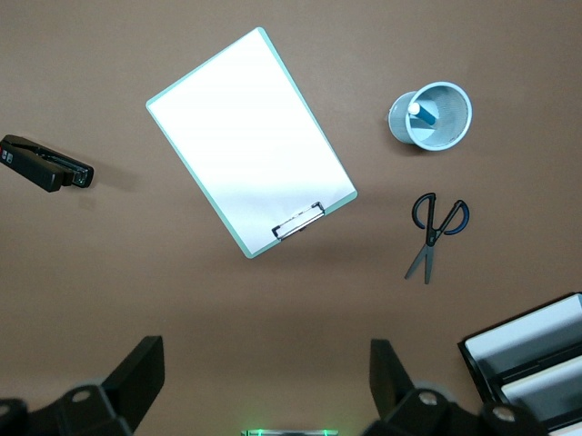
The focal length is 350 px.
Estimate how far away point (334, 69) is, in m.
0.550
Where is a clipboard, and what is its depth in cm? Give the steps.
Pixel: (237, 120)
Opposite edges: (202, 64), (306, 224)
Span in pixels = √((306 − 202)² + (224 − 64)²) = 191 px
Actual span ≈ 30.5 cm
Depth = focal length × actual span ÷ span in pixels = 350 × 30.5 ÷ 191 = 55.9 cm
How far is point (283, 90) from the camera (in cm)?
55.6
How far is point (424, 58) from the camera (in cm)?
54.5
